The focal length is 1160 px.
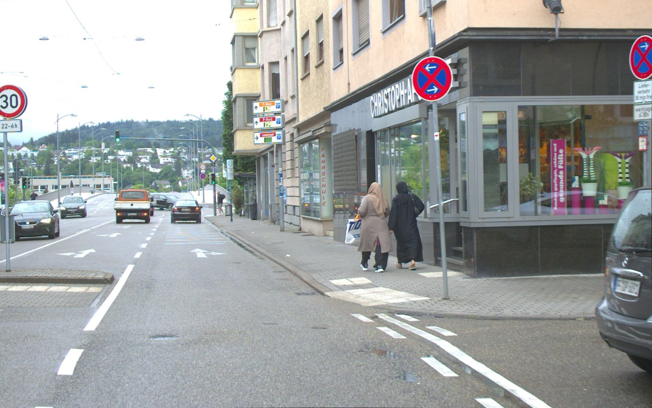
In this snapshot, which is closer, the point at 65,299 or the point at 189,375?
the point at 189,375

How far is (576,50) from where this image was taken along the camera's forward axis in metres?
18.2

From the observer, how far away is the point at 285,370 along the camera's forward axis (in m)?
9.69

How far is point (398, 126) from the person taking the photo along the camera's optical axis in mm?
23826

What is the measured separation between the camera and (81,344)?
11480 millimetres

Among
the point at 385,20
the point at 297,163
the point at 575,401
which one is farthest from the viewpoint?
the point at 297,163

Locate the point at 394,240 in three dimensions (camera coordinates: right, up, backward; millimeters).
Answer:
(1208, -690, -20032)

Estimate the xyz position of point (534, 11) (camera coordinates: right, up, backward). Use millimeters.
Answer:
(3263, 2891, -18011)

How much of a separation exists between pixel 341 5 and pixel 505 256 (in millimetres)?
16512

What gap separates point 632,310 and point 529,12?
10295 mm

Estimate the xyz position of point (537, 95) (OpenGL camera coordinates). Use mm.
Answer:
(3309, 1608, -17988)

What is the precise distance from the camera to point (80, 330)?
12.6 m

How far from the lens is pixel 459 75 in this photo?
15.4 meters

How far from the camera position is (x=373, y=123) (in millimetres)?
28260

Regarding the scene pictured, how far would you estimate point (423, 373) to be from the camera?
9477 millimetres

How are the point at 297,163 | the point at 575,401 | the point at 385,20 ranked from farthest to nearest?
the point at 297,163 > the point at 385,20 > the point at 575,401

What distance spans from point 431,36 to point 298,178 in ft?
83.8

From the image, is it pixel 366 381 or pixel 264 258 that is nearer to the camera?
pixel 366 381

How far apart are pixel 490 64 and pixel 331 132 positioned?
18.0 m

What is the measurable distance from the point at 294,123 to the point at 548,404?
115 feet

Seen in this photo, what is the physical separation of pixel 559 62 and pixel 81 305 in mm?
8130

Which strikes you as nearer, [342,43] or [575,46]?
[575,46]

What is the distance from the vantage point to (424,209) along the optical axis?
20.3 meters
